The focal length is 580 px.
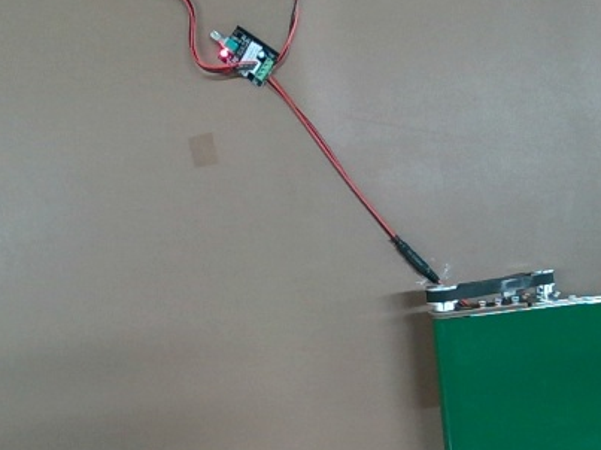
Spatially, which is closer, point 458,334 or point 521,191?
point 458,334

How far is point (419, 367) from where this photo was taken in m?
0.562

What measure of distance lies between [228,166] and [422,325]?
0.243m

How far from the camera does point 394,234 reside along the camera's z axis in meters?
0.562

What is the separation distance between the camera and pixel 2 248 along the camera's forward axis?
1.808 ft

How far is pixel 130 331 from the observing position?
553 mm

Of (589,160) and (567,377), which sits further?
(589,160)

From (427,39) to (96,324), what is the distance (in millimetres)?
418

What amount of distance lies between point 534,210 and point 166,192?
0.354 metres

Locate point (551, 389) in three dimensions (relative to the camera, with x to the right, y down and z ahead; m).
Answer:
(0.217, 0.143, 0.495)

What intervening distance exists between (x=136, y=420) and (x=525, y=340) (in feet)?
1.225

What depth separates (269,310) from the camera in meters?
0.558

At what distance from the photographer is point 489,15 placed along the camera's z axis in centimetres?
56.8

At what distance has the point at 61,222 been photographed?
553 millimetres

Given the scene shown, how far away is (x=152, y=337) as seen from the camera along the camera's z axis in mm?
554

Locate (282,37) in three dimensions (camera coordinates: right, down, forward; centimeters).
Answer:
(-1.8, -17.4, 56.0)

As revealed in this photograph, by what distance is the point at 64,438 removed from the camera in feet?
1.802

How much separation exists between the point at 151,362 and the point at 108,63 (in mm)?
291

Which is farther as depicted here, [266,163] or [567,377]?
[266,163]

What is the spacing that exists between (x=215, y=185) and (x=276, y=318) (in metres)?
0.141

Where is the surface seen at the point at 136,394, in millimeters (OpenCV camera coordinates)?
(-163, 168, 552)
